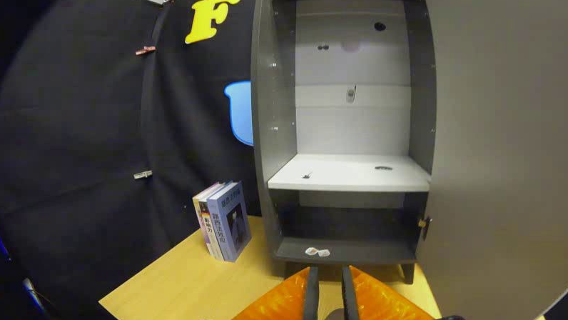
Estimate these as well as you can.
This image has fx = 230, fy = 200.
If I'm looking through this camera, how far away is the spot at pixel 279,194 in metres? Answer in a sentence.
In this image, the depth of the spot at pixel 279,194 is roughly 0.526 m.
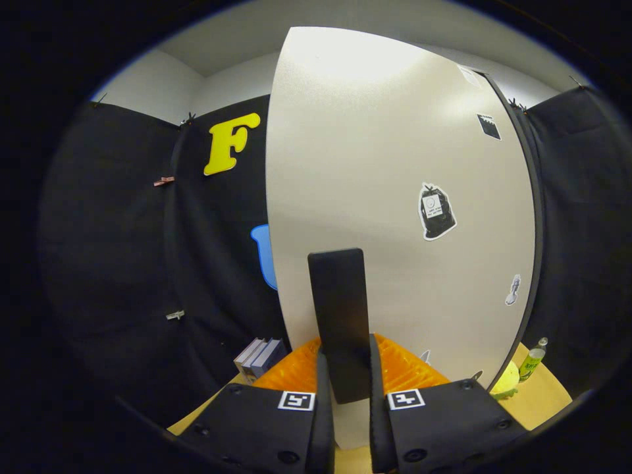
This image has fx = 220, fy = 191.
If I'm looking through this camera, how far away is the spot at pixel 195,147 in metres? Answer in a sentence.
In this image, the depth of the spot at pixel 195,147 is roughly 0.829 m.
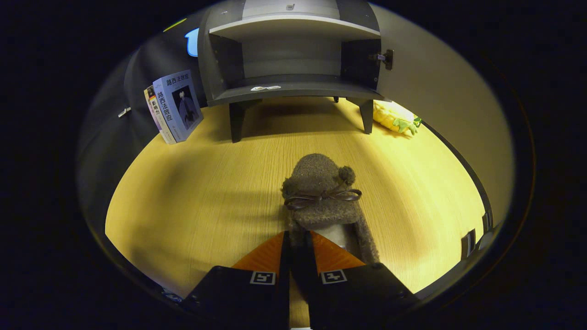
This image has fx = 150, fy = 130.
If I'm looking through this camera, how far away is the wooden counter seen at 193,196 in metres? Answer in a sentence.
In this image, the depth of the wooden counter seen at 193,196 is roughly 0.206 m.
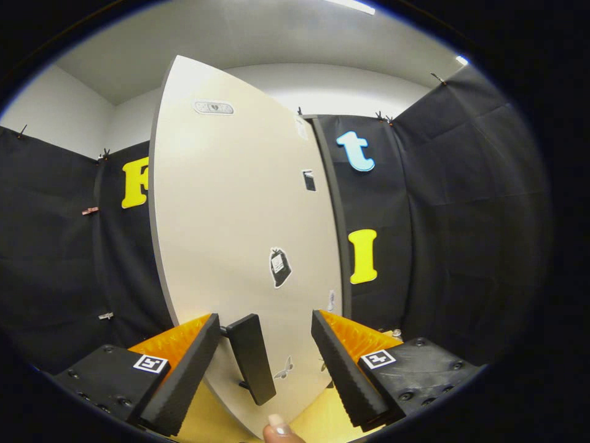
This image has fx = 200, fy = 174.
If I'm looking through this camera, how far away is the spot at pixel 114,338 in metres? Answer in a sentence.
In this image, the depth of the spot at pixel 114,338 is roughly 0.527 m.
